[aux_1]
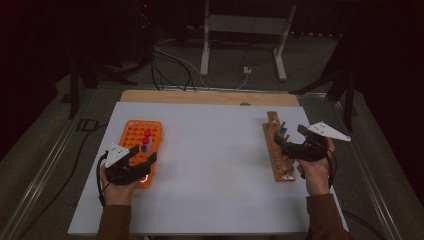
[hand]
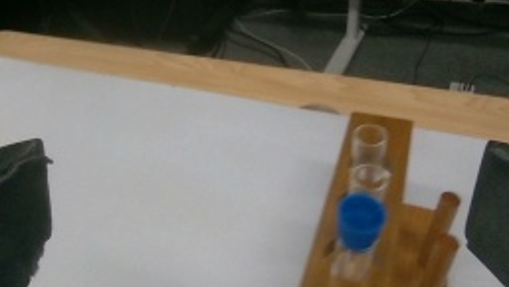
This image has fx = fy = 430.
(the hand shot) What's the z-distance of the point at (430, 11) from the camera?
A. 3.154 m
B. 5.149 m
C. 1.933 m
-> C. 1.933 m
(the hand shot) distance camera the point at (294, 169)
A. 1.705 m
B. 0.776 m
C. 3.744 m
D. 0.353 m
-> D. 0.353 m
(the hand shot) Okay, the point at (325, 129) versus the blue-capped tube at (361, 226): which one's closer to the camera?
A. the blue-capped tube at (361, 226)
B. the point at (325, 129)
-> A. the blue-capped tube at (361, 226)
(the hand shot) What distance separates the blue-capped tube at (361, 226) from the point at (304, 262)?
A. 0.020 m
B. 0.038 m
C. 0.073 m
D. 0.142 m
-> D. 0.142 m
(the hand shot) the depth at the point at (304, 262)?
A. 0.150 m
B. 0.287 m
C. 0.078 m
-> B. 0.287 m
